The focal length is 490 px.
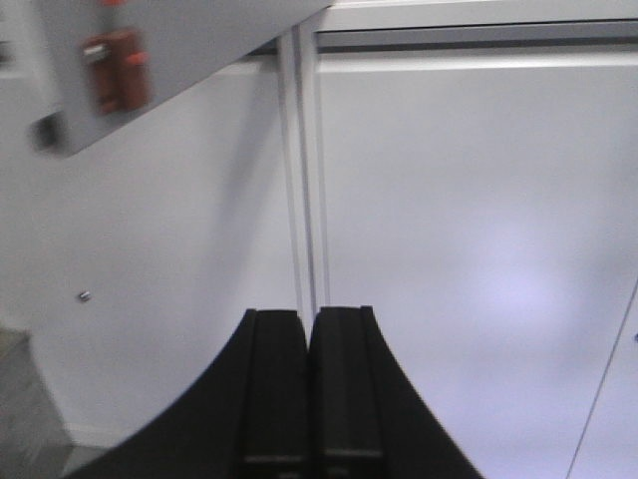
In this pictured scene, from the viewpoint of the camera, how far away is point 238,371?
0.086 meters

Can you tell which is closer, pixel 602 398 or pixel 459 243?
pixel 459 243

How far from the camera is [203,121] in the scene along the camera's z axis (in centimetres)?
64.7

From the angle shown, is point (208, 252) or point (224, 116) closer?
point (224, 116)

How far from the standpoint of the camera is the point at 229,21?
0.337 m

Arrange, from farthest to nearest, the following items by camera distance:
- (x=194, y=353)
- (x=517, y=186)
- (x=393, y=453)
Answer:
1. (x=194, y=353)
2. (x=517, y=186)
3. (x=393, y=453)

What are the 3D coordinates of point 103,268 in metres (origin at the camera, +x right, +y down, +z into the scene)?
(-0.341, 0.086, 0.827)

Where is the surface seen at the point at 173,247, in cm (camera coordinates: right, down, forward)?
(-20.9, 4.8, 77.2)

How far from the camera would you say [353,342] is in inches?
3.85

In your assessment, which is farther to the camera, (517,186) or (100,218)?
(100,218)

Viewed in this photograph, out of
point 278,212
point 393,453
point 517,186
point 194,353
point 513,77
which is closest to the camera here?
point 393,453

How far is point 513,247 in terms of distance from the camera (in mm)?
657

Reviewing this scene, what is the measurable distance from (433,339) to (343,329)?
27.83 inches

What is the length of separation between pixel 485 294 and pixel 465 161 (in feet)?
0.692

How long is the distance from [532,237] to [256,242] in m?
0.380

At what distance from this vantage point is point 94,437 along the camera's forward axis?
3.645 ft

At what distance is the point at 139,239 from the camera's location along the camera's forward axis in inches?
30.60

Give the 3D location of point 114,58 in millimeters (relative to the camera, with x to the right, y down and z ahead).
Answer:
(-94, -78, 242)

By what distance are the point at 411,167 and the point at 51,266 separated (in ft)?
2.077

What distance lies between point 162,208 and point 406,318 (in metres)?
0.404

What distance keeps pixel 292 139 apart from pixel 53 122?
43.3 cm

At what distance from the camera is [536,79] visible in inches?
21.32

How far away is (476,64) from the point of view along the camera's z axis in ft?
1.801
